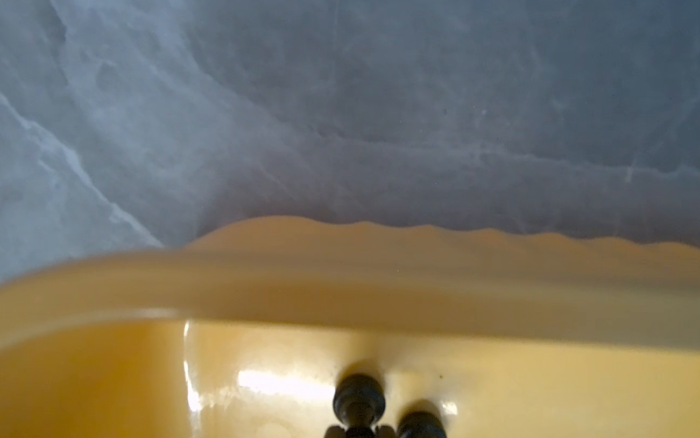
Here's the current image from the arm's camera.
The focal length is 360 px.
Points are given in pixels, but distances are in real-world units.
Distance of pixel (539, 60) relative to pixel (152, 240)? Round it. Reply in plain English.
Around 11 cm, point to point.

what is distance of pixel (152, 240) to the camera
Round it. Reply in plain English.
10 cm or so.

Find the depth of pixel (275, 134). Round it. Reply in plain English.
Maybe 10 cm.

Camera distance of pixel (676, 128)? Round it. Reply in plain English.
It's about 9 cm away.

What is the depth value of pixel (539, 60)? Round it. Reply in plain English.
About 9 cm.

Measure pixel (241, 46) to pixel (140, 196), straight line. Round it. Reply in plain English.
Approximately 5 cm.

